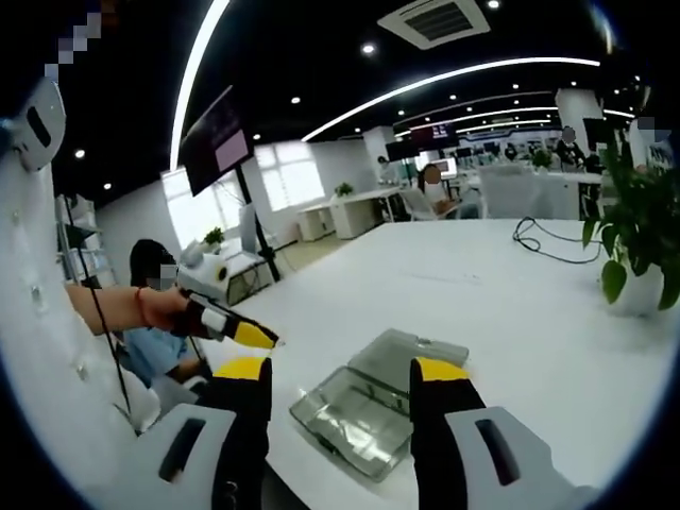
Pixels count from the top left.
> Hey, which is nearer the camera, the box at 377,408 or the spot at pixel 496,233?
the box at 377,408
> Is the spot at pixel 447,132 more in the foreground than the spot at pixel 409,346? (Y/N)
N
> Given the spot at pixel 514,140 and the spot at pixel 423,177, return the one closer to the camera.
the spot at pixel 423,177
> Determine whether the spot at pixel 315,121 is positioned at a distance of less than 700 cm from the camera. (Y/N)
Y
